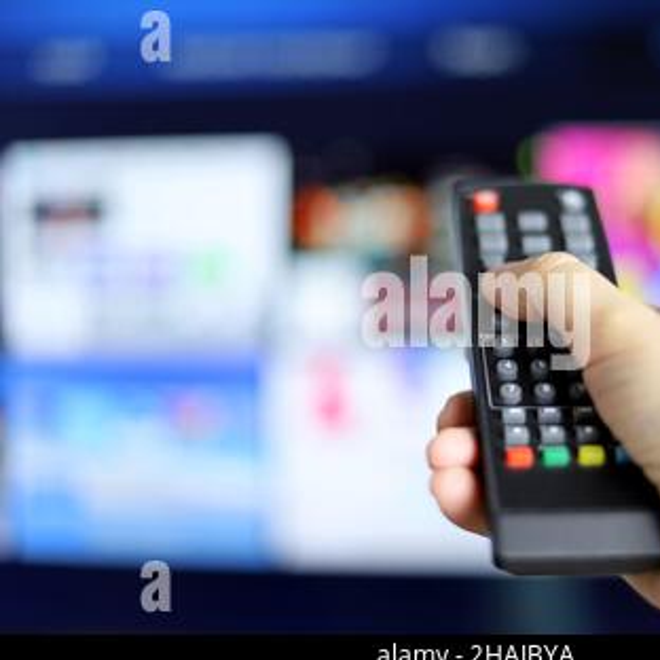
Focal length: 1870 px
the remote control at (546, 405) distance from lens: 59.1 cm.
